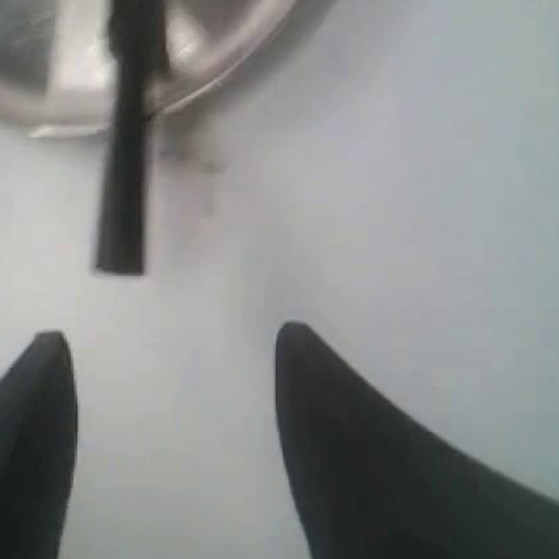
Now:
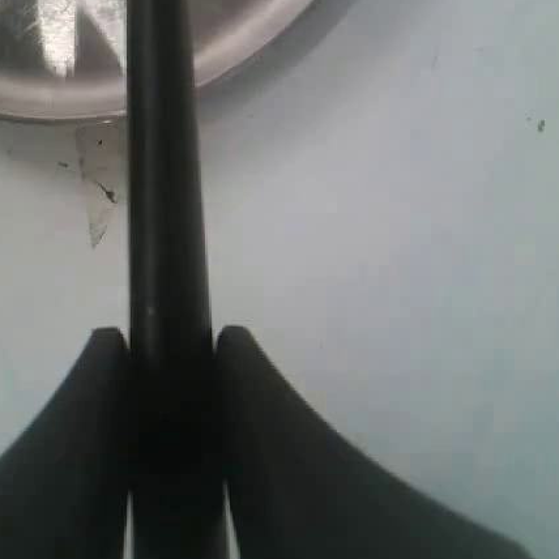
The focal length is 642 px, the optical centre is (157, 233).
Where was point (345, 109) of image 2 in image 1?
[389, 40]
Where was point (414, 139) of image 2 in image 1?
[465, 47]
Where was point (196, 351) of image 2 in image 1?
on the gripper
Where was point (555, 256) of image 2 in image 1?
out of view
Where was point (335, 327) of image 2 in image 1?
[436, 244]
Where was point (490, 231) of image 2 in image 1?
out of view
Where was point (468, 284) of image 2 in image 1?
out of view
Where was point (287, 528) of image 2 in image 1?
on the gripper
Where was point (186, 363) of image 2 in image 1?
on the gripper
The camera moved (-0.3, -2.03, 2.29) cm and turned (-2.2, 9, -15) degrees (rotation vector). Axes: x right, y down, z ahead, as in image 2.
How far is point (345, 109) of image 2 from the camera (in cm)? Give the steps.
Match in image 1: (389, 40)
Lens distortion: small
Corrected for the turn = (389, 40) rotated by (2.2, -9, 15) degrees = (326, 75)
Parallax in y = 75 - 109 = -34 px
Pixels from centre = 75 - 233 = -158 px
Depth = (focal length · move down - pixels from centre · move ahead) / parallax = (642 · (-2.03) - (-158) · 2.29) / (-34) = (-1303.26 - (-361.82)) / (-34) = -941.44 / (-34) = 27.7 cm
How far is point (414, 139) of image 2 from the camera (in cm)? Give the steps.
Match in image 1: (465, 47)
Lens distortion: small
Corrected for the turn = (465, 47) rotated by (2.2, -9, 15) degrees = (390, 102)
Parallax in y = 102 - 139 = -37 px
Pixels from centre = 102 - 233 = -131 px
Depth = (focal length · move down - pixels from centre · move ahead) / parallax = (642 · (-2.03) - (-131) · 2.29) / (-37) = (-1303.26 - (-299.99)) / (-37) = -1003.27 / (-37) = 27.1 cm
